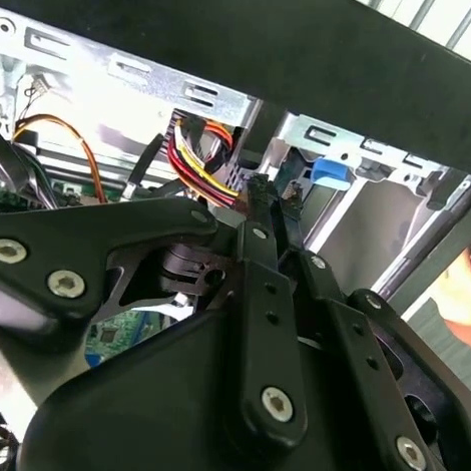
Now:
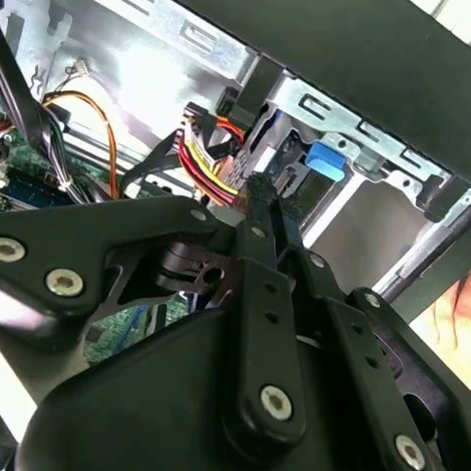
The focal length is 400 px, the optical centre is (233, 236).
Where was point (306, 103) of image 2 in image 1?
[311, 134]
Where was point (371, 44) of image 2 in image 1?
[371, 73]
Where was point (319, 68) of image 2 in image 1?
[322, 104]
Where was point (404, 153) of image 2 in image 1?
[406, 158]
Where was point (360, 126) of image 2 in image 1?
[363, 144]
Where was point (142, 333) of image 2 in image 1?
[158, 329]
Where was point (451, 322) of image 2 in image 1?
hidden
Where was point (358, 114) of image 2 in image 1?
[361, 134]
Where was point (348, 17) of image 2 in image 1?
[347, 53]
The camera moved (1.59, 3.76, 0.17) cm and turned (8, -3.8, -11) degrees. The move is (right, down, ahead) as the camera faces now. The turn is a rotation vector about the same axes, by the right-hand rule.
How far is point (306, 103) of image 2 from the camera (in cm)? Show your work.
Same point in image 1: (311, 134)
Lens distortion: small
Without the rotation = (311, 134) rotated by (-8, 3.8, 11) degrees = (349, 209)
Disparity in y = 209 − 103 = 106 px
Pixels from centre = 209 − 236 = -27 px
Depth = (focal length × move down − pixels from centre × move ahead) / disparity = (400 × 3.76 − (-27) × 0.17) / 106 = (1504 − (-4.59)) / 106 = 1508.59 / 106 = 14.2 cm
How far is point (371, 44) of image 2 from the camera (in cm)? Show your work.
Same point in image 1: (371, 73)
Lens distortion: small
Without the rotation = (371, 73) rotated by (-8, 3.8, 11) degrees = (418, 162)
Disparity in y = 162 − 44 = 118 px
Pixels from centre = 162 − 236 = -74 px
Depth = (focal length × move down − pixels from centre × move ahead) / disparity = (400 × 3.76 − (-74) × 0.17) / 118 = (1504 − (-12.58)) / 118 = 1516.58 / 118 = 12.9 cm
